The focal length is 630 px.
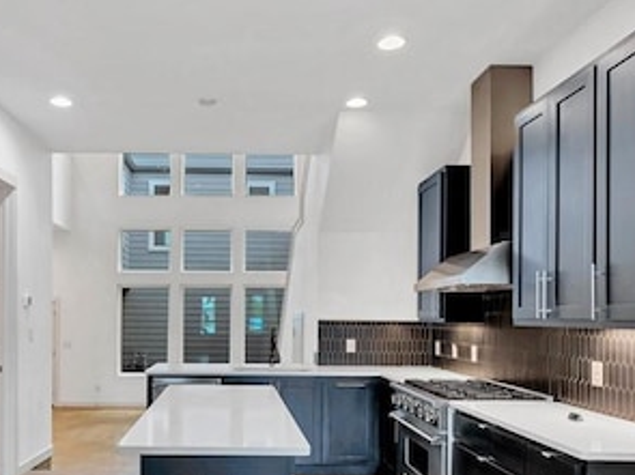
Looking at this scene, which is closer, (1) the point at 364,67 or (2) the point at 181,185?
(1) the point at 364,67

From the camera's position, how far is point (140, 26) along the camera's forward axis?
342 centimetres

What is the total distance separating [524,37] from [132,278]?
677 cm

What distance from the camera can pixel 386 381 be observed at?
5.21 metres

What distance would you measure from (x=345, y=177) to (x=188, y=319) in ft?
15.4

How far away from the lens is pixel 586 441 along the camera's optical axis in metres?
2.55

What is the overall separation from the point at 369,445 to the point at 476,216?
83.6 inches

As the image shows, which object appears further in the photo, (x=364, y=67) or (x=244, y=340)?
(x=244, y=340)

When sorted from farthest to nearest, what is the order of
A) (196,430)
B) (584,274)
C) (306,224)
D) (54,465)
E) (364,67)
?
1. (306,224)
2. (54,465)
3. (364,67)
4. (584,274)
5. (196,430)

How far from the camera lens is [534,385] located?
13.8 ft

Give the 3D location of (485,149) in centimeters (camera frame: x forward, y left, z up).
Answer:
(439, -105, 54)

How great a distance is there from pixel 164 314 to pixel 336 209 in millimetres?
4509

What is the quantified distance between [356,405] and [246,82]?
107 inches

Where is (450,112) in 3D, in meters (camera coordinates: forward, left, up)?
(5.19, -0.98, 0.93)

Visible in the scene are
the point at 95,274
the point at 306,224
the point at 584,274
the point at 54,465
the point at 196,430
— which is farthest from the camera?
the point at 95,274

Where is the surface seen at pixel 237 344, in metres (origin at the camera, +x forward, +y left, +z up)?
(9.23, 1.21, -1.62)

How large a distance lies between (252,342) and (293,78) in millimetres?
5711

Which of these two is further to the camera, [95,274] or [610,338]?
[95,274]

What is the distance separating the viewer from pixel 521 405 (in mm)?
3588

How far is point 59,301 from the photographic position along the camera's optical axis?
8834 millimetres

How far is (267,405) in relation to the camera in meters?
3.32

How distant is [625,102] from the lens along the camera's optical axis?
9.07 feet

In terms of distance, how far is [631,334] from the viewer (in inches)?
127
